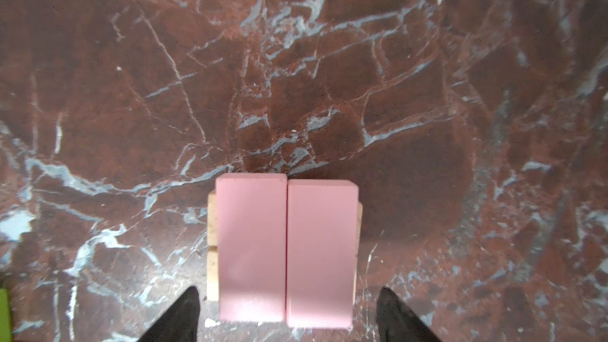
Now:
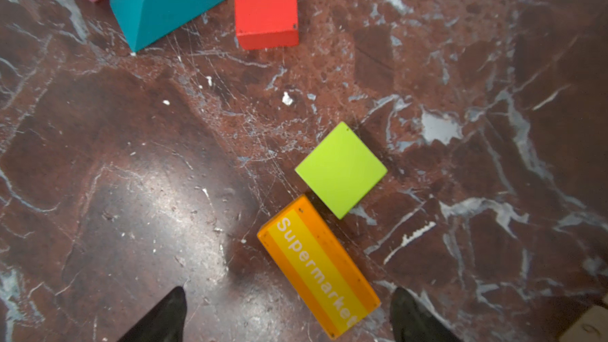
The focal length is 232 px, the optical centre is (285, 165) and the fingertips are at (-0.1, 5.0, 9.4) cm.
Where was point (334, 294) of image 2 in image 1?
out of view
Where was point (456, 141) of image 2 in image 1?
[34, 222]
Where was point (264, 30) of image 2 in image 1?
out of view
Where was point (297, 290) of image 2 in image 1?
out of view
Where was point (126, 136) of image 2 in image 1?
out of view
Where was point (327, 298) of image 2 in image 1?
out of view
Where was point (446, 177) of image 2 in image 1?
[52, 251]
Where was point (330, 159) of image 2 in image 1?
out of view
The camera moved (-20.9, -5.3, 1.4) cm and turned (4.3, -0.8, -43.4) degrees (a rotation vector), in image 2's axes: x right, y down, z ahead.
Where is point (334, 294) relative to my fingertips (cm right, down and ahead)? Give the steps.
Same point in image 1: out of view, so can't triangulate
Depth by eye: about 10.7 cm
Right of the camera: about 2.3 cm
Down from the camera: about 5.6 cm
From the fingertips = (right, down, depth) - fingertips = (2.3, 5.6, 10.7) - (-0.1, 5.0, 9.4) = (2.4, 0.6, 1.3) cm
Between the fingers? maybe
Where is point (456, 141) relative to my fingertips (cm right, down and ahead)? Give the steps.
Same point in image 1: (34, 222)
Lens distortion: small
Without the rotation = (34, 222) rotated by (-4.3, 0.8, 43.4) degrees = (66, 54)
Disparity in x = 66 - 456 = -390 px
Pixels from centre = 66 - 285 = -219 px
Depth = (focal length * move right - pixels from centre * move ahead) / disparity = (232 * (-20.9) - (-219) * 1.4) / (-390) = (-4848.8 - (-306.6)) / (-390) = -4542.2 / (-390) = 11.6 cm
Right of the camera = (x - centre x) * depth / focal length = (456 - 285) * 11.6 / 232 = 8.5 cm
Down from the camera = (y - centre y) * depth / focal length = (141 - 165) * 11.6 / 232 = -1.2 cm
From the fingertips = (right, down, depth) - fingertips = (8.5, -1.2, 11.6) - (-0.1, 5.0, 9.4) = (8.6, -6.2, 2.2) cm
Between the fingers? no
